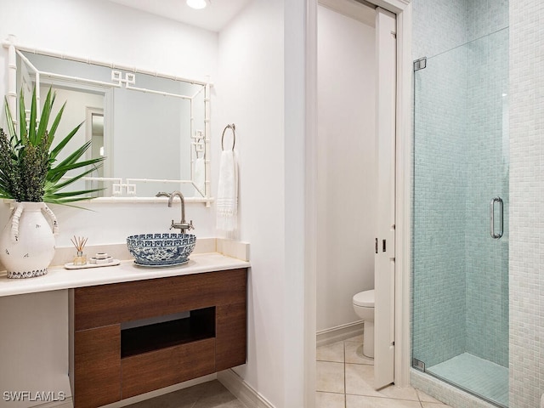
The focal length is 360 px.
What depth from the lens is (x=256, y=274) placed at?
1991 millimetres

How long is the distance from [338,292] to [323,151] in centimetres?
115

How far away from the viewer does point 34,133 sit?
1.77 metres

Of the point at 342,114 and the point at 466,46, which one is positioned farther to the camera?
the point at 342,114

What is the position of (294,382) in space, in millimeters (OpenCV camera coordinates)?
(112, 890, 1806)

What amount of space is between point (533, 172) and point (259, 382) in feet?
5.75

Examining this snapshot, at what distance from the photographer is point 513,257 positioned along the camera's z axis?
1858 millimetres

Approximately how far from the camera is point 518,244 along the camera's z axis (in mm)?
1841

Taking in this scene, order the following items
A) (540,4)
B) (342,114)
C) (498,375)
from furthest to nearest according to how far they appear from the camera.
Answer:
(342,114) → (498,375) → (540,4)

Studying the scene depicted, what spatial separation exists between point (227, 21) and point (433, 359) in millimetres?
2479

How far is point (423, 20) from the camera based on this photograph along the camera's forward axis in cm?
230

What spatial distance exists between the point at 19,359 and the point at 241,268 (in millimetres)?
1182

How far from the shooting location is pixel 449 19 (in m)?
2.48

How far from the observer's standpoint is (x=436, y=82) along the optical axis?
2.30 meters

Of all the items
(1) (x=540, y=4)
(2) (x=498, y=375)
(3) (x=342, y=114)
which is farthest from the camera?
(3) (x=342, y=114)

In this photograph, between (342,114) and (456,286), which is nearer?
(456,286)

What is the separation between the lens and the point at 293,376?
5.90 feet

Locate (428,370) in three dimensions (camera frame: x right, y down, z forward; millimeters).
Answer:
(960, 1017, 2221)

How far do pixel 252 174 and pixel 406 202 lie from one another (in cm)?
96

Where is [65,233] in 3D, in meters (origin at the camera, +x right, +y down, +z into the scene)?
(-1.11, 0.16, 1.94)

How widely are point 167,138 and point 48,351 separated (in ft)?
4.32

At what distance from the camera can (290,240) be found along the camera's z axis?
5.84 ft

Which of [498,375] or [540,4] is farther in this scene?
[498,375]
